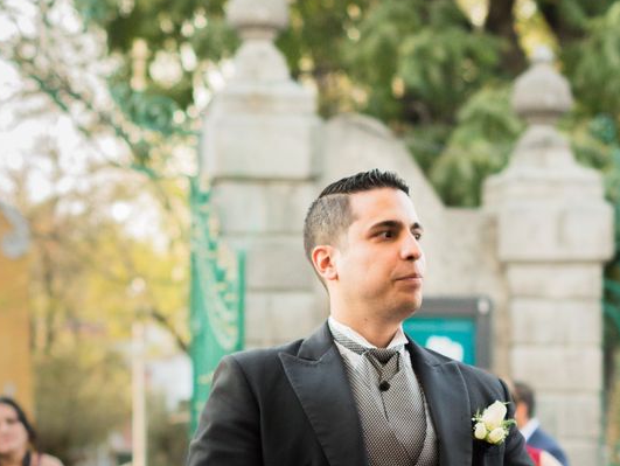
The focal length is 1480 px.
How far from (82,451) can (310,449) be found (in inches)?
983

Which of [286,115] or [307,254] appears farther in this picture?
[286,115]

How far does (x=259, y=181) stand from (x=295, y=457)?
5683 millimetres

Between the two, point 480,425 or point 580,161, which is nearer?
point 480,425

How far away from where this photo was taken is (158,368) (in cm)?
6407

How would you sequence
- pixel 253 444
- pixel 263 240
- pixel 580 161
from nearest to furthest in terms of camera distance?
1. pixel 253 444
2. pixel 263 240
3. pixel 580 161

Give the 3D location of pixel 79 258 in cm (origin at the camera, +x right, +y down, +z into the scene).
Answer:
(-329, 37, 2110)

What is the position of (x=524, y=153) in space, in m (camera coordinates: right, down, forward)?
(1.36, -0.50, 9.34)

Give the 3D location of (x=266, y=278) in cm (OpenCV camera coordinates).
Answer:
(-25, 26, 852)

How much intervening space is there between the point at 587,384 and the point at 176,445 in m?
17.8

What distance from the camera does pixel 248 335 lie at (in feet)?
27.7

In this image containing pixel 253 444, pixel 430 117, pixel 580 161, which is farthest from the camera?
pixel 430 117

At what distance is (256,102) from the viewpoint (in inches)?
341

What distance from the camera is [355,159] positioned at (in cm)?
906

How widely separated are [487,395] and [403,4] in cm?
967

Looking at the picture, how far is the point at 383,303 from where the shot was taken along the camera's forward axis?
3.04 m

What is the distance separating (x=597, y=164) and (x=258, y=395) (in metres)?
8.85

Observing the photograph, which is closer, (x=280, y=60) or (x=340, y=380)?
(x=340, y=380)

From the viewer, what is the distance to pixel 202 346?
29.0ft

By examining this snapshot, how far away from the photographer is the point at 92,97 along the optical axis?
35.1 feet

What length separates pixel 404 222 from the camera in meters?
3.06

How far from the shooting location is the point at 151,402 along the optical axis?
98.0 ft

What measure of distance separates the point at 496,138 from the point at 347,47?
1.88 m
